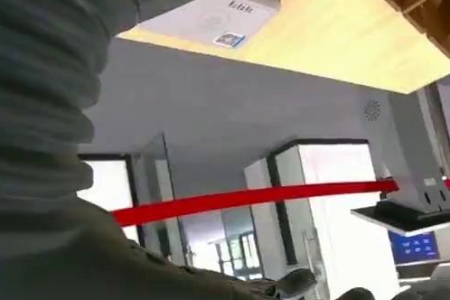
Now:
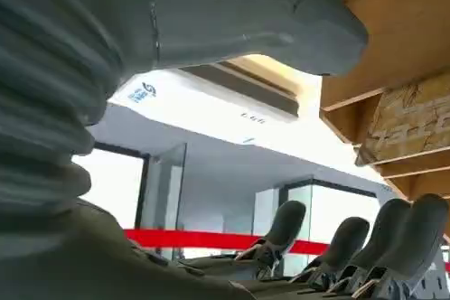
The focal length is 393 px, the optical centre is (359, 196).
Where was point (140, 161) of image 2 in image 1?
[122, 163]
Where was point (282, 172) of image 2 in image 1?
[263, 139]
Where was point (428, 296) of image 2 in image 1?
[435, 209]
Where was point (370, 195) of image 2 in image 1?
[361, 142]
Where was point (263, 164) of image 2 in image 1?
[244, 135]
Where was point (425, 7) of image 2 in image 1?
out of view
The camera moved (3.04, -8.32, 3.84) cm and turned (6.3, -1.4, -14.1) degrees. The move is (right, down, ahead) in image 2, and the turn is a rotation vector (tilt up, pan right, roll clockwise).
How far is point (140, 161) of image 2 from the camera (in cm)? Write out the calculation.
In image 1: (122, 163)
Lens distortion: small
With the camera's turn undone = (122, 163) rotated by (-6.3, 1.4, 14.1) degrees = (147, 152)
Shift in y = 152 − 161 = -9 px, too small to triangulate
Estimated depth ≈ 312.4 cm
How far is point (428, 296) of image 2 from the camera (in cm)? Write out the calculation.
In image 1: (435, 209)
Lens distortion: small
With the camera's turn undone = (435, 209) rotated by (-6.3, 1.4, 14.1) degrees = (435, 272)
Shift in y = 272 − 296 = -24 px
Pixels from centre = 272 − 196 = 76 px
Depth = (focal length × move down − pixels from centre × move ahead) / shift = (393 × (-8.32) − 76 × 3.84) / (-24) = (-3269.76 − 291.84) / (-24) = -3561.6 / (-24) = 148.4 cm
